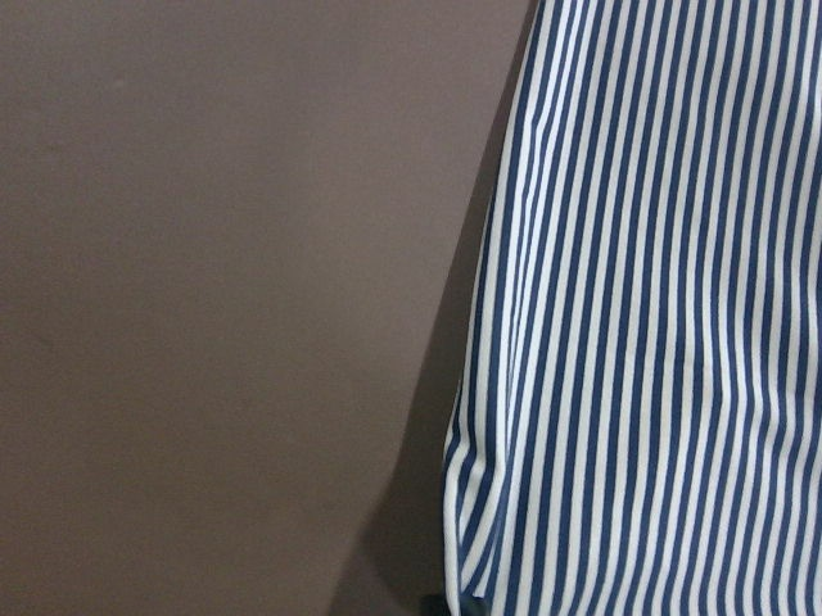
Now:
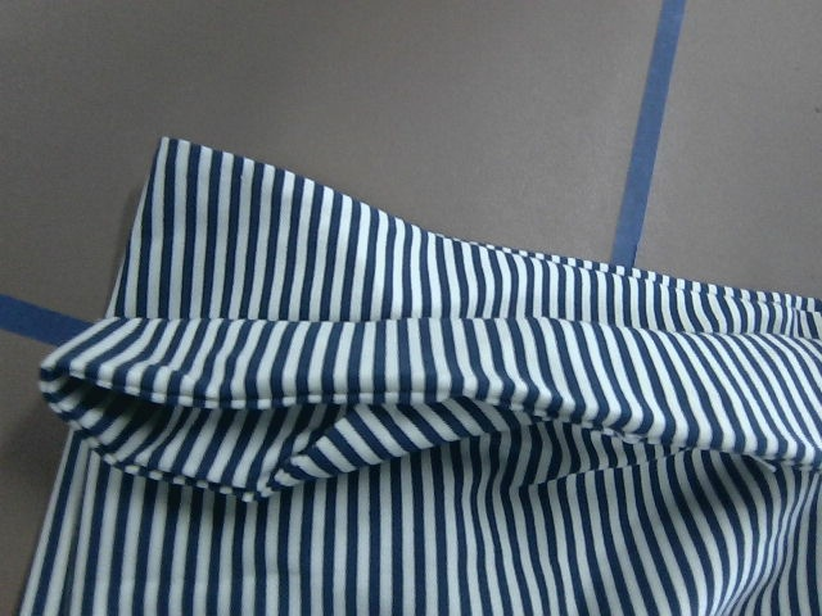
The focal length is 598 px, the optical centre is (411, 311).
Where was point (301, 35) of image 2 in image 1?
out of view
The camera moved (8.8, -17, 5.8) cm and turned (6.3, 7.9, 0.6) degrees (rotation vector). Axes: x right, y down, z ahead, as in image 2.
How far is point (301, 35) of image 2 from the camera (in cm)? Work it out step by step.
Match in image 1: out of view, so can't triangulate
Depth ~ 22.9 cm
